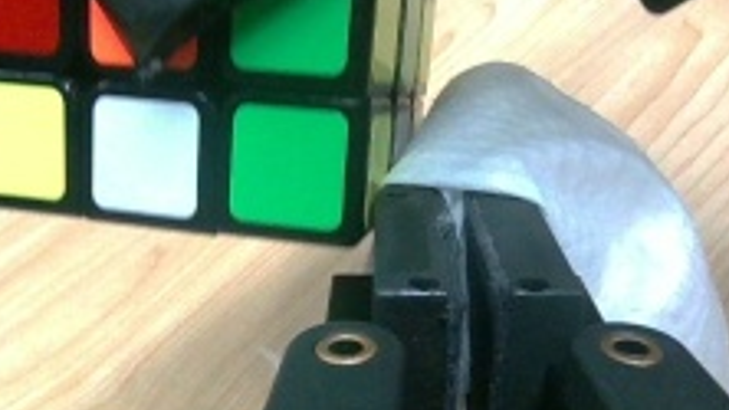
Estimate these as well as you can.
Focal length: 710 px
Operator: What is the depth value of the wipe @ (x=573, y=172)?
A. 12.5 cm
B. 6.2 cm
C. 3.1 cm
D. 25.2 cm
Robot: A.
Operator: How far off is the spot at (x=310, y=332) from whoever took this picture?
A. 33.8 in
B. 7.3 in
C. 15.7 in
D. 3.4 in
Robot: D.
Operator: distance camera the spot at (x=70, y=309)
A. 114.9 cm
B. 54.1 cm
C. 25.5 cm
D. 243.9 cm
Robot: C.
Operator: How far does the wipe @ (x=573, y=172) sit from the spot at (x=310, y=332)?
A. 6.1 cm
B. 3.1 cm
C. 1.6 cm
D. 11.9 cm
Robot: A.
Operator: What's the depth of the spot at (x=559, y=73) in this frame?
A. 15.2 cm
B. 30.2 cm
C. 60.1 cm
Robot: B.
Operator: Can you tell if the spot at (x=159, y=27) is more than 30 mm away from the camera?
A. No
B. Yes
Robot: B.
